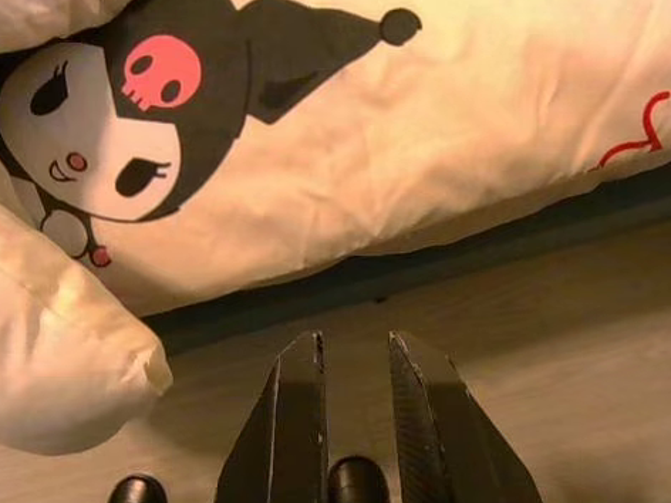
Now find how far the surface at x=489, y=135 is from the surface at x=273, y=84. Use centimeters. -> Approx. 11.0cm.
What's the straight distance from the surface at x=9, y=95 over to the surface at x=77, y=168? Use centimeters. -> Approx. 5.8cm.
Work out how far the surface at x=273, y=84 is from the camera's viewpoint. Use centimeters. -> Approx. 29.4cm.
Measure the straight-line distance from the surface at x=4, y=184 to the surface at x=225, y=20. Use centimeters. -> Approx. 13.7cm.
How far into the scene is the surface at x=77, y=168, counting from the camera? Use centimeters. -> Approx. 29.0cm.
